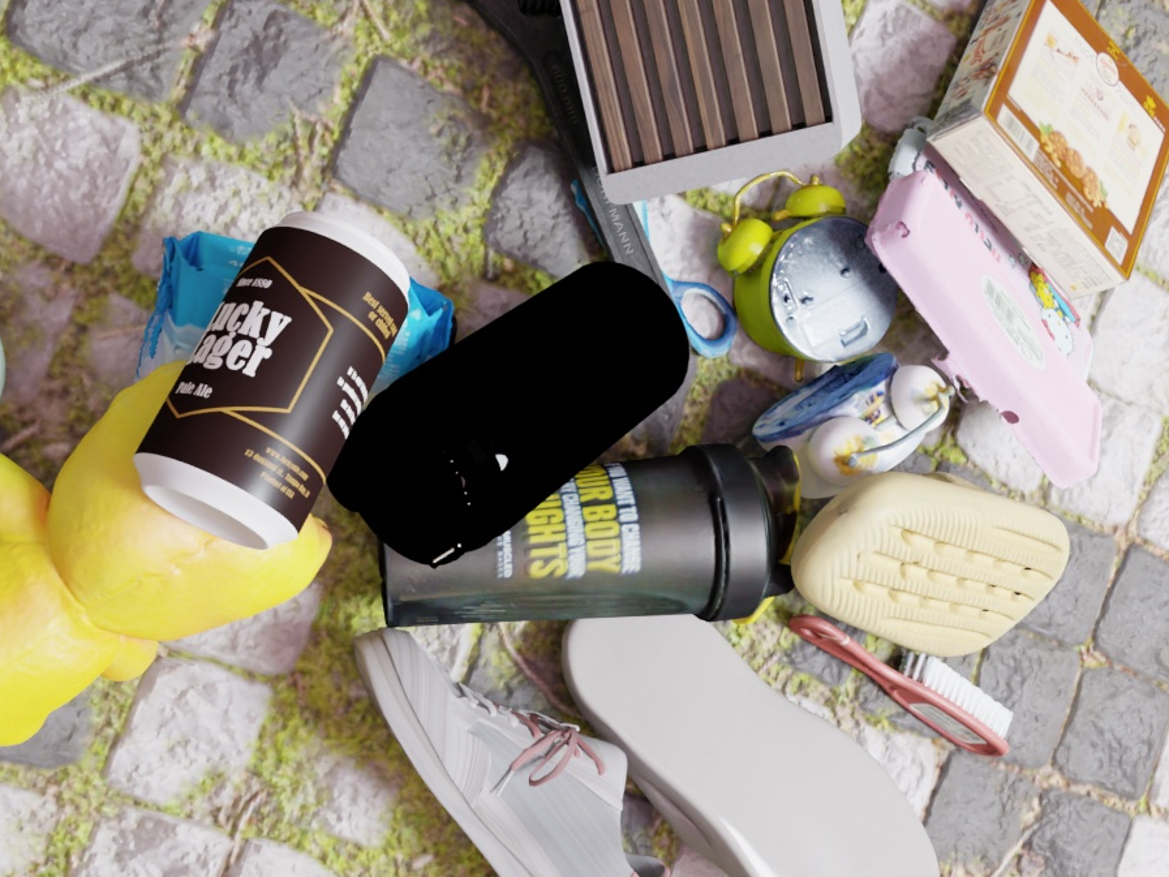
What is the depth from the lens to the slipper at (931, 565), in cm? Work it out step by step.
Edges: (812, 521), (1042, 601)
Real span parallel to the image plane ≈ 13.9 cm
Span in pixels = √((1042 - 812)² + (601 - 521)²) = 244 px
Focal length ≈ 1200 px
Depth = focal length · real span / span in pixels = 1200 · 13.9 / 244 = 68.4 cm
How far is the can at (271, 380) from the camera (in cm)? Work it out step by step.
Edges: (353, 228), (196, 528)
Real span parallel to the image plane ≈ 13.9 cm
Span in pixels = √((353 - 196)² + (528 - 228)²) = 339 px
Depth = focal length · real span / span in pixels = 1200 · 13.9 / 339 = 49.2 cm
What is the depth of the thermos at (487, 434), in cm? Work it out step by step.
Edges: (365, 524), (659, 285)
Real span parallel to the image plane ≈ 18.2 cm
Span in pixels = √((659 - 365)² + (524 - 285)²) = 379 px
Depth = focal length · real span / span in pixels = 1200 · 18.2 / 379 = 57.6 cm
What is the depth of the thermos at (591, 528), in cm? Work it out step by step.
Edges: (378, 547), (791, 539)
Real span parallel to the image plane ≈ 21.8 cm
Span in pixels = √((791 - 378)² + (547 - 539)²) = 413 px
Depth = focal length · real span / span in pixels = 1200 · 21.8 / 413 = 63.3 cm
